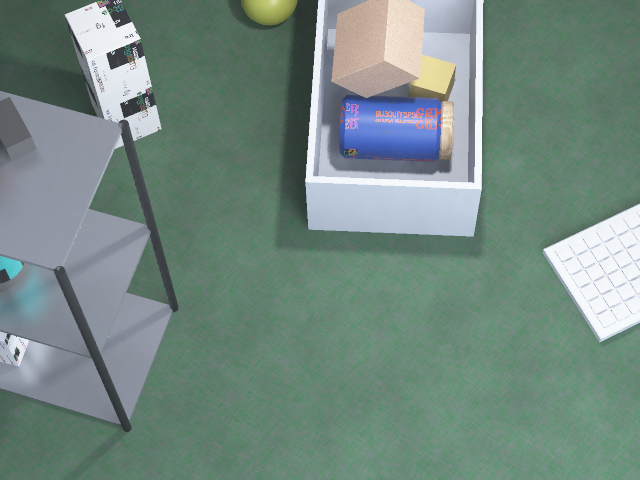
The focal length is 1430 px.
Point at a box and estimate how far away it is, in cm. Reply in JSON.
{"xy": [378, 46], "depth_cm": 164.8}
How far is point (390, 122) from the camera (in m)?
1.712
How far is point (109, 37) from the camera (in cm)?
162.6
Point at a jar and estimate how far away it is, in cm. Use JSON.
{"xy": [396, 128], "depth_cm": 171.2}
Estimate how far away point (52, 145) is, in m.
1.309
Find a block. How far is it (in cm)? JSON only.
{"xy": [14, 131], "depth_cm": 129.0}
